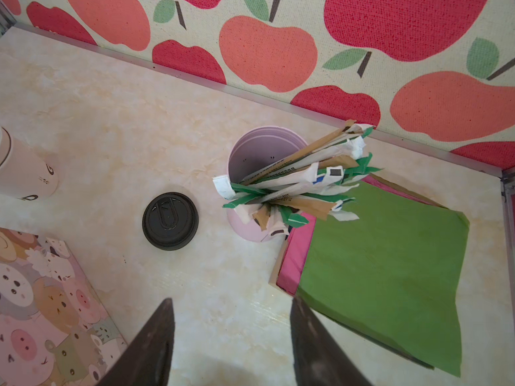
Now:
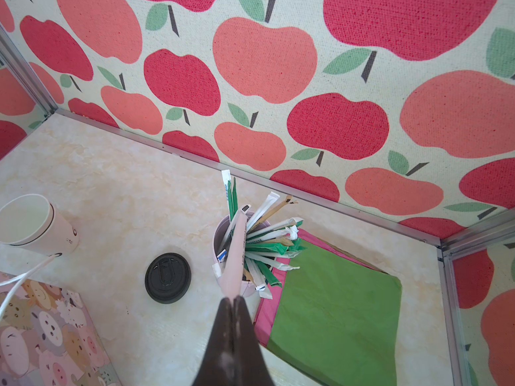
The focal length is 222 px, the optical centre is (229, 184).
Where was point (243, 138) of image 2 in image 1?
[259, 42]
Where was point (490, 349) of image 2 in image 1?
out of view
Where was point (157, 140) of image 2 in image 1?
[146, 58]
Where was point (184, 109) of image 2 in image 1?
[177, 2]
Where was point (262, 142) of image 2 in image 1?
[285, 45]
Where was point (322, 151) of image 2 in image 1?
[370, 52]
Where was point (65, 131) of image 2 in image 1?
[28, 49]
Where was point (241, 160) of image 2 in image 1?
[254, 78]
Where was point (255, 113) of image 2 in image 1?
out of view
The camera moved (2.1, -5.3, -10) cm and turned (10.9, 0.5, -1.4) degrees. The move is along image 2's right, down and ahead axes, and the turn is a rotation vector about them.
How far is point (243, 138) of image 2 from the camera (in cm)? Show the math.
Same point in image 1: (259, 42)
Lens distortion: small, but non-square pixels can throw off triangulation
Estimated depth ~ 52.0 cm
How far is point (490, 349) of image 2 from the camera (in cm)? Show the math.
Same point in image 1: out of view, so can't triangulate
Estimated depth ~ 42.2 cm
